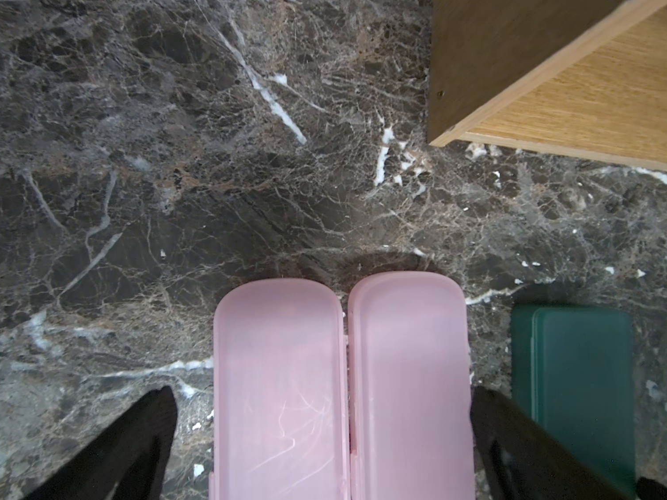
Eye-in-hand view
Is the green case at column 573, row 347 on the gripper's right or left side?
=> For alignment with the green case at column 573, row 347, the direction of travel is right.
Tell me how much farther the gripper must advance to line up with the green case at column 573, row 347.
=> The remaining forward travel before the fingers are even with the green case at column 573, row 347 is 74 mm.
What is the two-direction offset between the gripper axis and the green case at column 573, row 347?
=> In the end effector's frame, pointing the fingers straight at the green case at column 573, row 347 calls for a shift of 153 mm to the right and 54 mm down.
